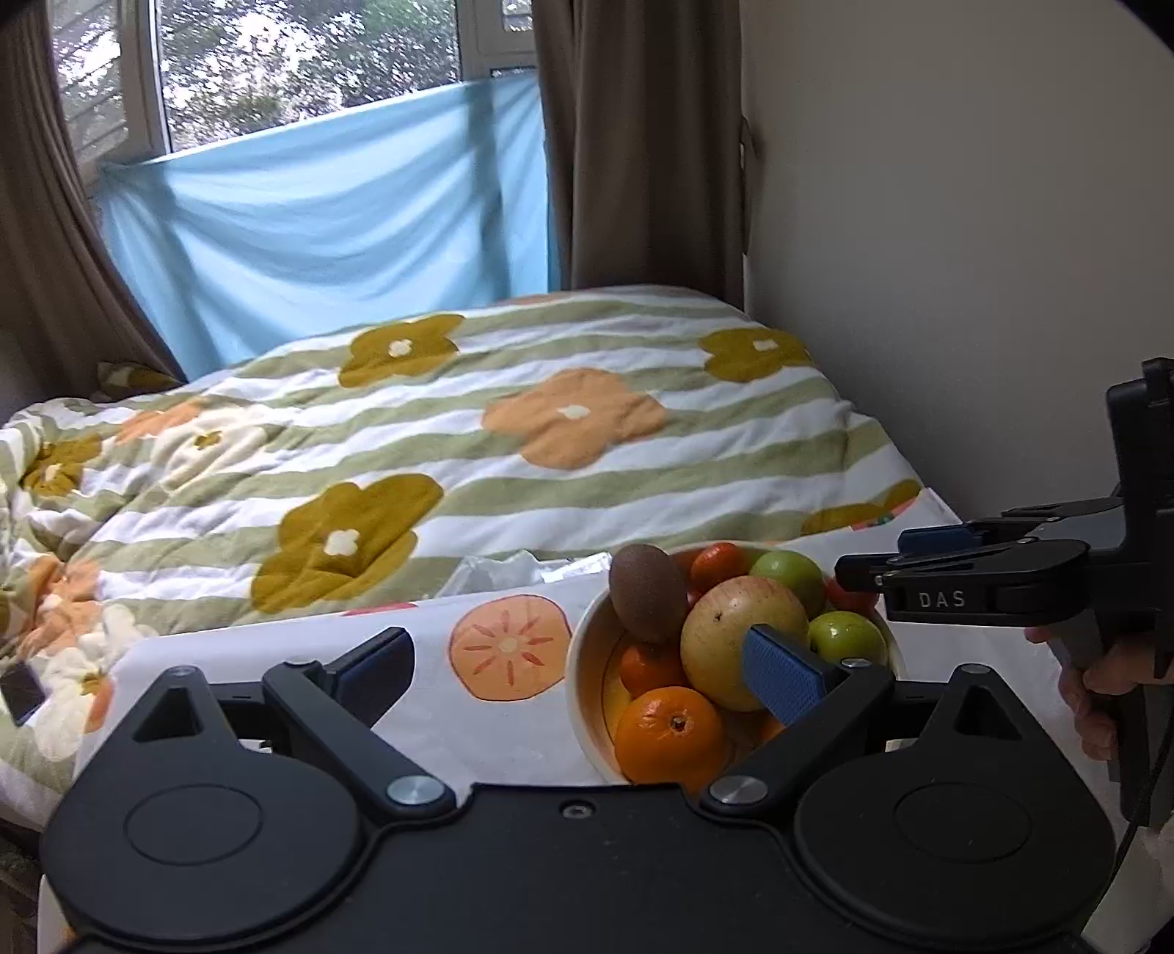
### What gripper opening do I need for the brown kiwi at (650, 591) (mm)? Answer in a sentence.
In reality, the brown kiwi at (650, 591) is 44 millimeters wide.

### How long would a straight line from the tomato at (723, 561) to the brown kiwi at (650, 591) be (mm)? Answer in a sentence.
The tomato at (723, 561) and the brown kiwi at (650, 591) sit about 60 millimeters from each other.

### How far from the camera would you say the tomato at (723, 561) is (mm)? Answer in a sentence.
In this image, the depth of the tomato at (723, 561) is roughly 332 millimeters.

